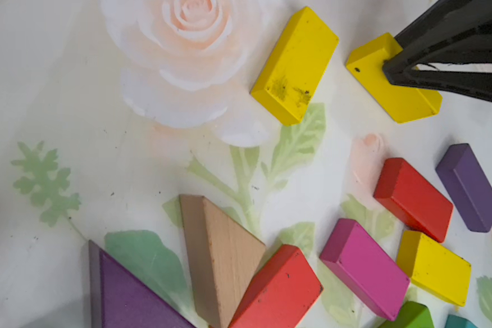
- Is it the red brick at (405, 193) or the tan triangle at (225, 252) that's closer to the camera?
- The tan triangle.
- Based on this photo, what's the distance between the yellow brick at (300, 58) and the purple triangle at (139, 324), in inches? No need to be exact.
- 6 inches.
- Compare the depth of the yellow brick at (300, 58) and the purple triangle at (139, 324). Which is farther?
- The yellow brick.
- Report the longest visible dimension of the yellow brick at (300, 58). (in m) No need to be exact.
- 0.06 meters.
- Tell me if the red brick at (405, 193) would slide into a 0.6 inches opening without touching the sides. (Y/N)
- N.
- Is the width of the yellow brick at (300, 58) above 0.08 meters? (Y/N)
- N.
